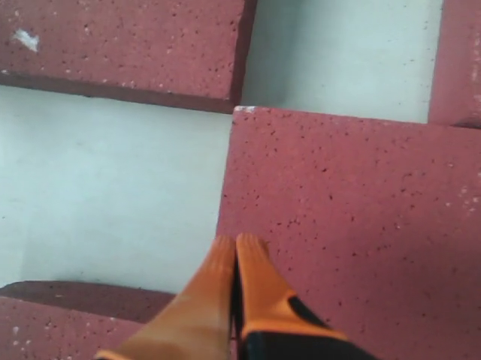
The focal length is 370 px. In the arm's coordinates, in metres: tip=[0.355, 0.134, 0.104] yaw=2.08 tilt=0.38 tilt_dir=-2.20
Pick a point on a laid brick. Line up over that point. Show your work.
Laid brick: pixel (364, 206)
Going straight down, the gripper lands at: (258, 223)
Gap right in the image ≈ 0.052 m
Gap up in the image ≈ 0.011 m
Image right, in the arm's axes = (cos(yaw), sin(yaw)) = (cos(2.08), sin(2.08)) = (-0.487, 0.873)
Image up, in the arm's axes = (-sin(yaw), cos(yaw)) = (-0.873, -0.487)
Move = gap right × image right + gap up × image up = 0.052 × (-0.487, 0.873) + 0.011 × (-0.873, -0.487) = (-0.035, 0.040) m
New position = tip + move = (0.355, 0.134) + (-0.035, 0.040) = (0.320, 0.174) m
Length of the move = √((-0.035)² + 0.040²) = 0.053 m
Lined up before moving (within 0.02 m)? 0.053 ≥ 0.02, so no
